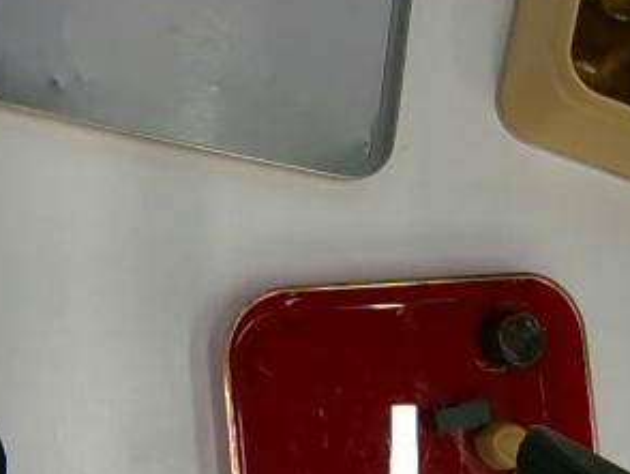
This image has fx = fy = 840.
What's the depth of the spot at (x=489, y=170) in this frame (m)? Approx. 0.406 m.
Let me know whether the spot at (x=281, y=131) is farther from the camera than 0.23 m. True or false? True.
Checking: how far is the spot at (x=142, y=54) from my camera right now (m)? Approx. 0.366 m.
